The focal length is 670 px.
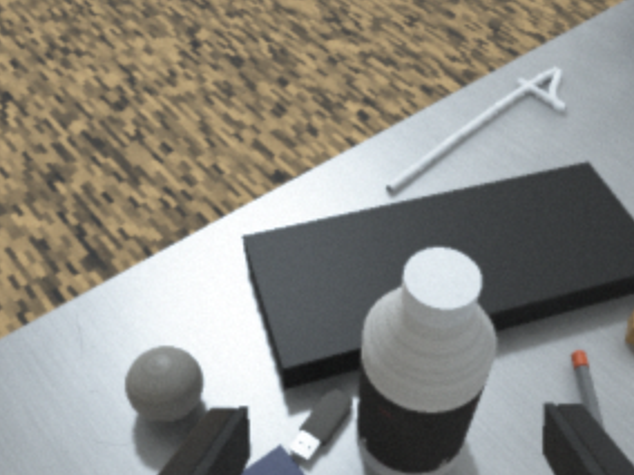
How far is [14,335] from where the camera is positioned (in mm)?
403

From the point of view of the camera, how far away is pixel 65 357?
392mm

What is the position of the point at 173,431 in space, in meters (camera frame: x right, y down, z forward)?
(-0.076, 0.104, 0.360)

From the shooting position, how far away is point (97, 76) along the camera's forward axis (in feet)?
6.210

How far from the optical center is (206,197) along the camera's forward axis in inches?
62.39

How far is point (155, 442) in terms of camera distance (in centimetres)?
35.6

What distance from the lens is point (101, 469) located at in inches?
13.67

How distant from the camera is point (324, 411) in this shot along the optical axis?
357mm

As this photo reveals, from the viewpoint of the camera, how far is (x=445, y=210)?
43.6cm
